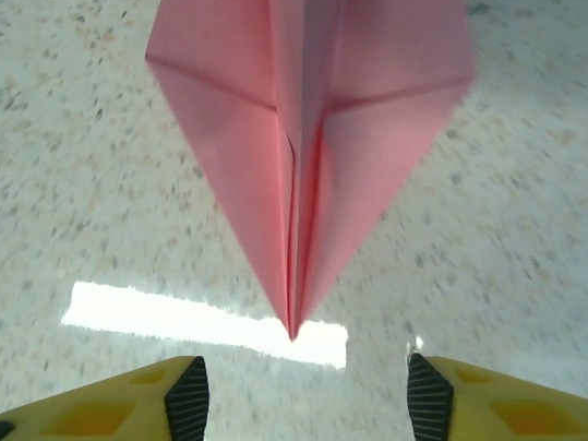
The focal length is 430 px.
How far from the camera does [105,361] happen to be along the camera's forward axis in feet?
0.668

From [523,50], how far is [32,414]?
0.176 metres

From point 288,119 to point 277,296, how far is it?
0.076 meters

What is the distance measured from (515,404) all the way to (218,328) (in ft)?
0.472

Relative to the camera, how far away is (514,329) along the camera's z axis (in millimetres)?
184

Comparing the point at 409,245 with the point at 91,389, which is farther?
the point at 409,245

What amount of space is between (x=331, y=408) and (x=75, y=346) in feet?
0.408

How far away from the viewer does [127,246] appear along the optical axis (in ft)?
0.608

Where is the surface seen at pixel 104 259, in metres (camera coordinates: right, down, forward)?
(-0.083, 0.017, 0.188)

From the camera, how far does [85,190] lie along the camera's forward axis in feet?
0.588

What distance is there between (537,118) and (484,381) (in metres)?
0.121

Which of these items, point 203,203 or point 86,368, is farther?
point 86,368

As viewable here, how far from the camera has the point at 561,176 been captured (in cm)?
16.4

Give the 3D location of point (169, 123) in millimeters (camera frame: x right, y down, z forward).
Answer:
(-49, -38, 169)

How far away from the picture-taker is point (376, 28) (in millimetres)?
152

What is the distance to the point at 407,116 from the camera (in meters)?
0.160

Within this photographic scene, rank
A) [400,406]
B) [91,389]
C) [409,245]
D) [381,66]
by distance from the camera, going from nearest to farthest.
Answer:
[91,389] → [381,66] → [409,245] → [400,406]

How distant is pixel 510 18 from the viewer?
0.488 feet

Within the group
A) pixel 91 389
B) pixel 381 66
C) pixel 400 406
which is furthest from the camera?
pixel 400 406

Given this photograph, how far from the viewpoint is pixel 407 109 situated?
15.9cm

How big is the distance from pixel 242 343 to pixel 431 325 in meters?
0.085

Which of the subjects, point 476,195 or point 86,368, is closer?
point 476,195

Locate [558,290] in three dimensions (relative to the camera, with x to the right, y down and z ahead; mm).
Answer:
(112, 30, 177)
